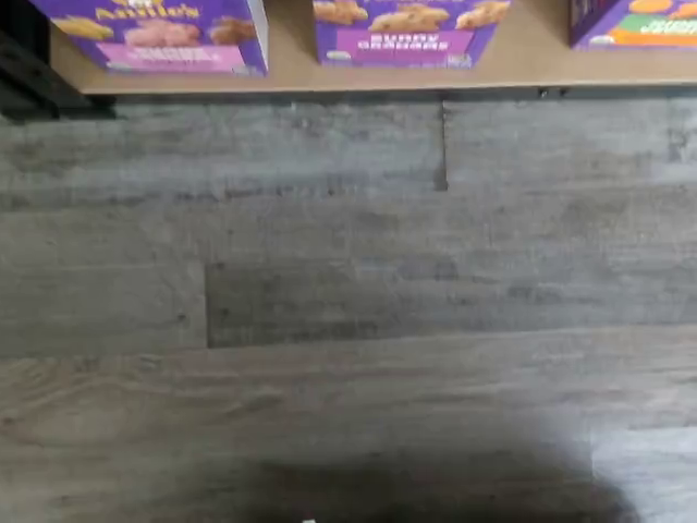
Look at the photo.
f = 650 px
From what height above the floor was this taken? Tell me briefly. The camera is 64.0 centimeters above the floor.
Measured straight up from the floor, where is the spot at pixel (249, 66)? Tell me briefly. The spot at pixel (249, 66) is 10.1 centimeters above the floor.
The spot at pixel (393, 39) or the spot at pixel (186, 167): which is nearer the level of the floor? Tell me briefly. The one that's lower is the spot at pixel (186, 167).
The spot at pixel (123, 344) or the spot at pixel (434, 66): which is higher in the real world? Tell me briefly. The one that's higher is the spot at pixel (434, 66).
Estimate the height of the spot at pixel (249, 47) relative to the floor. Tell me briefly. The spot at pixel (249, 47) is 14.8 centimeters above the floor.
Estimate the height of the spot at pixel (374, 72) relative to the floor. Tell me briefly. The spot at pixel (374, 72) is 7.1 centimeters above the floor.
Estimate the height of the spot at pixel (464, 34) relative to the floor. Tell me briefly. Measured up from the floor, the spot at pixel (464, 34) is at 14.7 centimeters.
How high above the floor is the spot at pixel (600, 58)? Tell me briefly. Measured up from the floor, the spot at pixel (600, 58) is at 6.9 centimeters.
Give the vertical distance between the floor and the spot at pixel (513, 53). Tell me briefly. Measured up from the floor, the spot at pixel (513, 53) is at 6.8 centimeters.
